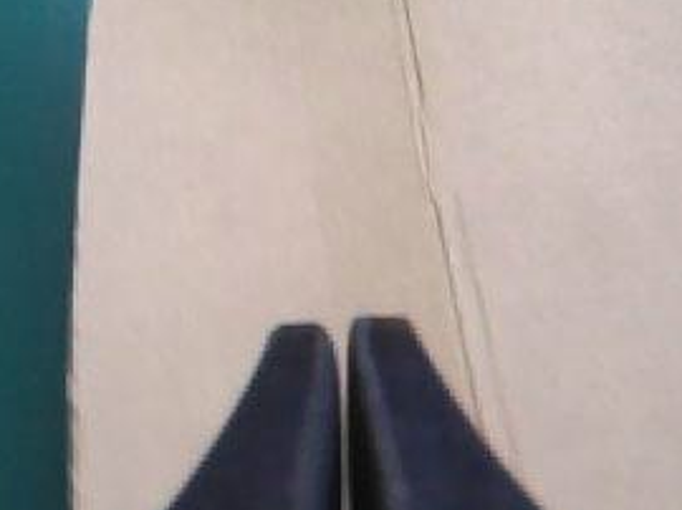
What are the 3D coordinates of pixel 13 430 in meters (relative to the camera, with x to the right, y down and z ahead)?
(-0.082, 0.044, 0.324)

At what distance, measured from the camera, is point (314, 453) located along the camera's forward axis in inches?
3.71

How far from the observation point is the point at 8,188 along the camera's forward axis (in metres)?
0.378

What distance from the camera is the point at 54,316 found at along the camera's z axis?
0.348 m

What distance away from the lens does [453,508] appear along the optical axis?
0.086 m

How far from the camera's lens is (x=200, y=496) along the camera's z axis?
89 mm

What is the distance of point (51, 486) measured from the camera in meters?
0.315

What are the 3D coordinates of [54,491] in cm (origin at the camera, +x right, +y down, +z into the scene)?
(-6.9, 5.6, 31.4)

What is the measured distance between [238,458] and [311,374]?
0.014 m

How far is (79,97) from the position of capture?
0.405 m

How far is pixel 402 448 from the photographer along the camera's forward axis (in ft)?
0.308

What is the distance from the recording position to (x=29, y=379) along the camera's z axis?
1.094ft

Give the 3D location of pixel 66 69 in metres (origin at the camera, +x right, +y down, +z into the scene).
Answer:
(-0.092, -0.062, 0.415)
